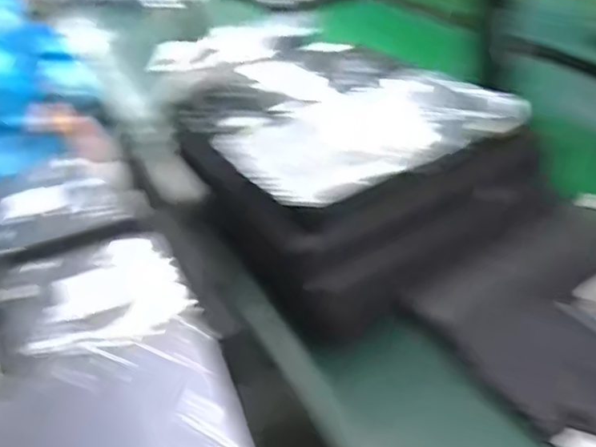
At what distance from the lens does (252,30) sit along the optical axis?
1180 mm

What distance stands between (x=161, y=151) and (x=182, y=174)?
0.066 m

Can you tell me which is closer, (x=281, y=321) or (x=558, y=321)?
(x=558, y=321)

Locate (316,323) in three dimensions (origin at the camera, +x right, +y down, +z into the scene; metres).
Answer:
(0.017, 0.093, 0.594)

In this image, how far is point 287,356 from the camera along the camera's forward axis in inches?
23.37

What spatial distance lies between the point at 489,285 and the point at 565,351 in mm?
91

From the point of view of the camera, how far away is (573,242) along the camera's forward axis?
0.603 meters

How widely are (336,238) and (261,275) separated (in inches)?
4.89

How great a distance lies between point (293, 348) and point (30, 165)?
2.613ft

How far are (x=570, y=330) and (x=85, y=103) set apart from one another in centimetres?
95.8

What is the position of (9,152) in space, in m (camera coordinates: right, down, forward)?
(-0.514, -0.127, 1.166)

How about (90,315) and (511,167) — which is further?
(90,315)

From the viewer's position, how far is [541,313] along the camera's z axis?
0.553 meters

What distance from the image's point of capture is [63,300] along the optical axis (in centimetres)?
74.2

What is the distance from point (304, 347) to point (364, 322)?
61 mm

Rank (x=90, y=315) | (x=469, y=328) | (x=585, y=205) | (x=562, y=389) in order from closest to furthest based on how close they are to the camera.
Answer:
1. (x=562, y=389)
2. (x=469, y=328)
3. (x=585, y=205)
4. (x=90, y=315)

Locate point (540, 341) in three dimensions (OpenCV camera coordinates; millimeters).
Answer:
(211, 103, 543)

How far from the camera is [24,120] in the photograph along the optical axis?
1155 millimetres

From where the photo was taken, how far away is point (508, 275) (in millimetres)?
586

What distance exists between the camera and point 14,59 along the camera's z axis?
1116 mm

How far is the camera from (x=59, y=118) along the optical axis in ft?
3.866

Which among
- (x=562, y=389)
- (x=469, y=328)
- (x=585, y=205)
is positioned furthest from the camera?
(x=585, y=205)
